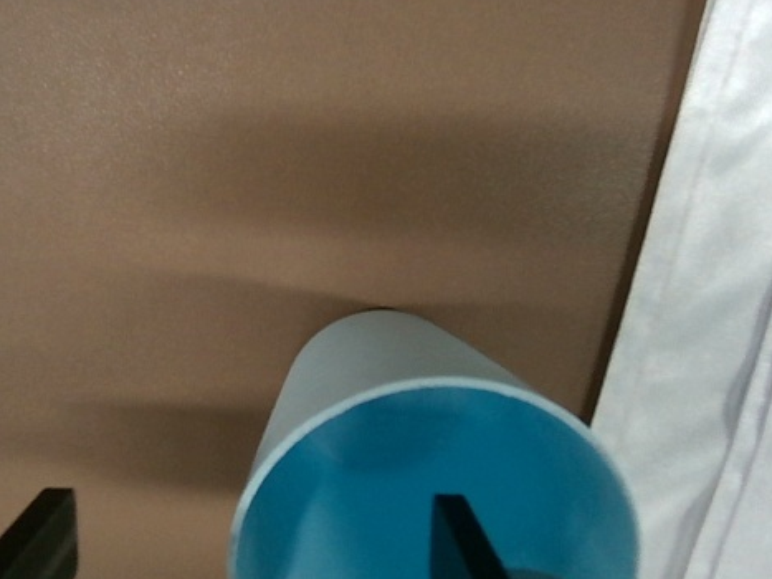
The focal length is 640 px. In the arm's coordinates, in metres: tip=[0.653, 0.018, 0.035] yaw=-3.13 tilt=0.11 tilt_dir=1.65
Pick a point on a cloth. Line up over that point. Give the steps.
Cloth: at (706, 417)
Going straight down, the gripper lands at: (254, 525)
Offset right in the picture ~ 0.138 m
Offset up in the picture ~ 0.011 m
Picture right, in the arm's axes = (cos(yaw), sin(yaw)) = (cos(-3.13), sin(-3.13)) = (-1.000, -0.012)
Picture up, in the arm's axes = (-sin(yaw), cos(yaw)) = (0.012, -1.000)
Move = offset right * picture right + offset up * picture up = 0.138 * (-1.000, -0.012) + 0.011 * (0.012, -1.000) = (-0.138, -0.013) m
New position = tip + move = (0.653, 0.018) + (-0.138, -0.013) = (0.515, 0.005) m
Distance to move = sqrt((-0.138)**2 + (-0.013)**2) = 0.139 m
Lined up to begin with (within 0.02 m)? 0.139 >= 0.02, so no
